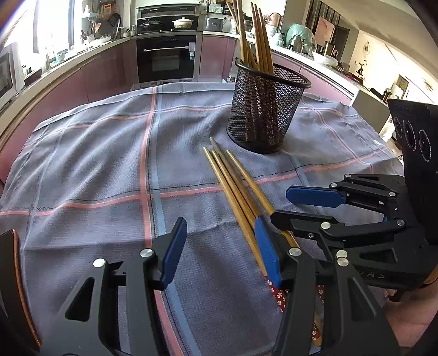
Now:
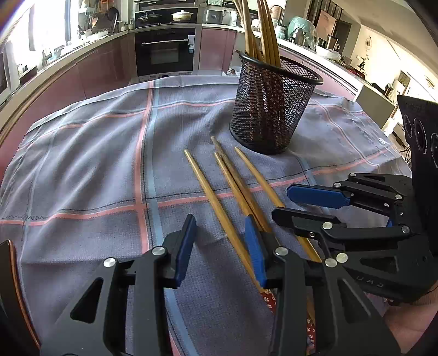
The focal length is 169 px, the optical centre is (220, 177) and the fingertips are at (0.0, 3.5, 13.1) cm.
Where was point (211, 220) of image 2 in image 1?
[209, 209]
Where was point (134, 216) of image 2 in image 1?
[138, 205]
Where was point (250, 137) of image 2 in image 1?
[245, 137]
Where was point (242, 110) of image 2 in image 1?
[237, 113]
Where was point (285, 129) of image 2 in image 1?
[278, 130]
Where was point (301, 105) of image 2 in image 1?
[292, 109]
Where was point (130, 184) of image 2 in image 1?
[135, 177]
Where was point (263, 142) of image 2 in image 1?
[257, 143]
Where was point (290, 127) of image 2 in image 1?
[282, 129]
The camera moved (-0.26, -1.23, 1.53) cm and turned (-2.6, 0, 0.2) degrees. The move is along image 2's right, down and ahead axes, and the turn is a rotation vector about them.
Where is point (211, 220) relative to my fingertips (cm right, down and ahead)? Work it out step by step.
In image 1: (209, 209)
Lens distortion: small
Without the rotation = (209, 209) rotated by (2.6, 0, -0.2) degrees = (209, 201)
Shift in y = 201 − 220 = -19 px
Pixels from centre = 201 − 177 = 24 px
Depth = (focal length × move down − pixels from centre × move ahead) ÷ shift = (169 × (-1.23) − 24 × 1.53) ÷ (-19) = (-207.87 − 36.72) ÷ (-19) = -244.59 ÷ (-19) = 12.9 cm
Right of the camera = (x − centre x) × depth ÷ focal length = (211 − 220) × 12.9 ÷ 169 = -0.7 cm
Down from the camera = (y − centre y) × depth ÷ focal length = (220 − 177) × 12.9 ÷ 169 = 3.3 cm
Offset = (right, down, depth) − fingertips = (-0.7, 3.3, 12.9) − (0.0, 3.5, 13.1) = (-0.7, -0.2, -0.2) cm
Between the fingers? yes
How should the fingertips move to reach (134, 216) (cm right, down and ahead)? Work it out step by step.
In image 1: (138, 205)
Lens distortion: large, but it has little effect on this depth
Without the rotation = (138, 205) rotated by (2.6, 0, -0.2) degrees = (139, 197)
Shift in y = 197 − 216 = -19 px
Pixels from centre = 197 − 177 = 20 px
Depth = (focal length × move down − pixels from centre × move ahead) ÷ shift = (169 × (-1.23) − 20 × 1.53) ÷ (-19) = (-207.87 − 30.6) ÷ (-19) = -238.47 ÷ (-19) = 12.6 cm
Right of the camera ≈ -7.3 cm
Down from the camera ≈ 3.3 cm
Offset = (right, down, depth) − fingertips = (-7.3, 3.3, 12.6) − (0.0, 3.5, 13.1) = (-7.3, -0.2, -0.5) cm
Between the fingers? no
